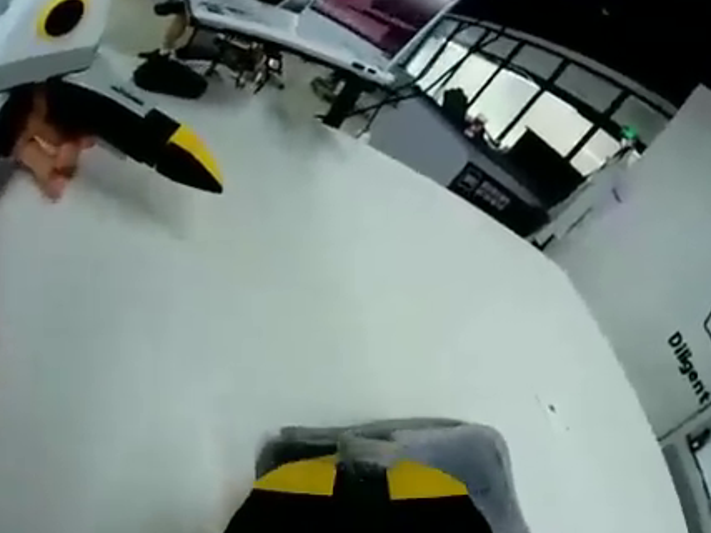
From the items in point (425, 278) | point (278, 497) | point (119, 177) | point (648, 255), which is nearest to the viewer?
point (278, 497)

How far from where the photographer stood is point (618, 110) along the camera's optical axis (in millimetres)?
2734

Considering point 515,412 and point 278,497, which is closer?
point 278,497

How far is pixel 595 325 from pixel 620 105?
11.497 ft

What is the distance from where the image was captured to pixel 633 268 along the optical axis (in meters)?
1.97

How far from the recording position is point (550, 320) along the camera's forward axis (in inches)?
21.45

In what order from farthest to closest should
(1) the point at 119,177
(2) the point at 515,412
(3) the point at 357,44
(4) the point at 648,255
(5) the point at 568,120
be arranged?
(5) the point at 568,120 → (4) the point at 648,255 → (3) the point at 357,44 → (2) the point at 515,412 → (1) the point at 119,177

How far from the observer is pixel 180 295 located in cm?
18.8

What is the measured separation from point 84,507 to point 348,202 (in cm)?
36.6

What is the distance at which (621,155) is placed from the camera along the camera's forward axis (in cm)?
192.9

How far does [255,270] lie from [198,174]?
0.08 m

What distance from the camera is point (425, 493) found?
0.257 ft

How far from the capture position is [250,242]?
25.6 cm

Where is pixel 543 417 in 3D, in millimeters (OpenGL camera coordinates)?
(204, -158, -317)

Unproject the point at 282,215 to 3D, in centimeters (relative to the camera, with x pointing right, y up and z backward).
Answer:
(-6.4, 4.5, -30.3)

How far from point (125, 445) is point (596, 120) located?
14.147 ft

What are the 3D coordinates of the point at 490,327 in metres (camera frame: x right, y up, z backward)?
(0.156, -0.068, -0.382)

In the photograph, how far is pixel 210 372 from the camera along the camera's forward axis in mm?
166

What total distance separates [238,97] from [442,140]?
2075 millimetres

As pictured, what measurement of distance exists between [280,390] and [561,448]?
1.034 feet

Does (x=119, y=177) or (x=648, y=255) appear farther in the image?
(x=648, y=255)

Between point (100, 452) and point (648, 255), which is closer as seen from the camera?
point (100, 452)

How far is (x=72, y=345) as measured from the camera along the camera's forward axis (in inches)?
5.00
